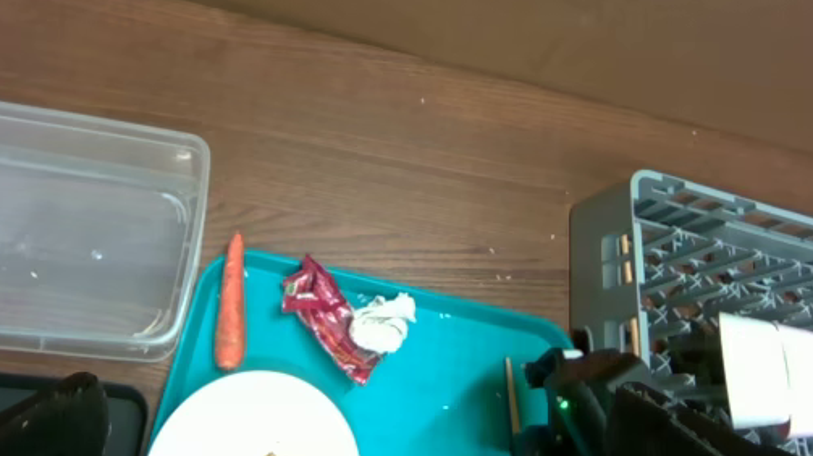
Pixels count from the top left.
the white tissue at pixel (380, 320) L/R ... right
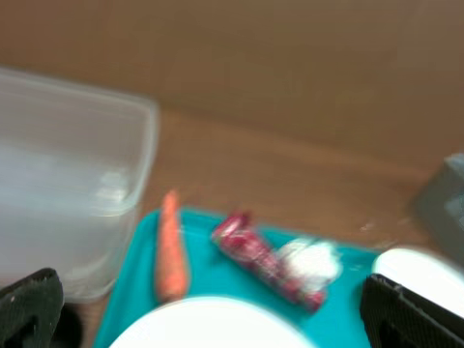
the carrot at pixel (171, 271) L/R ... left
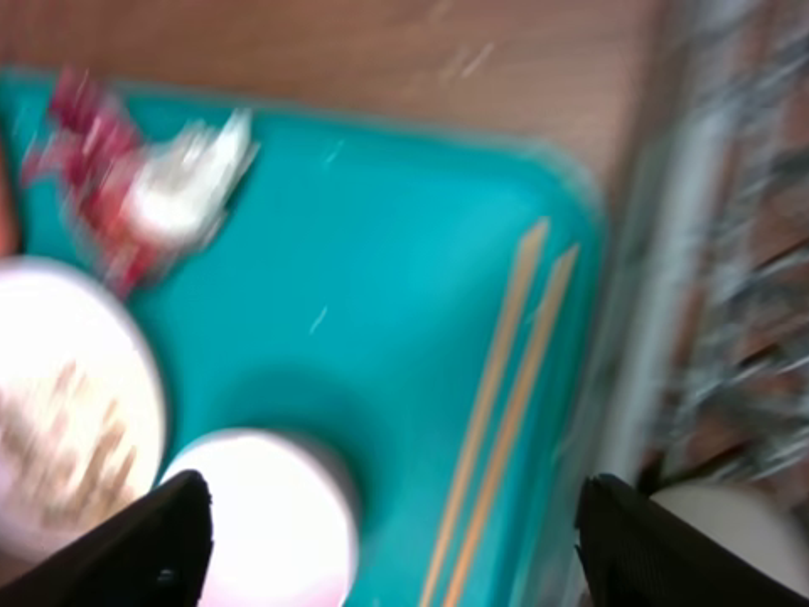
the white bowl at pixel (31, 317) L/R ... left
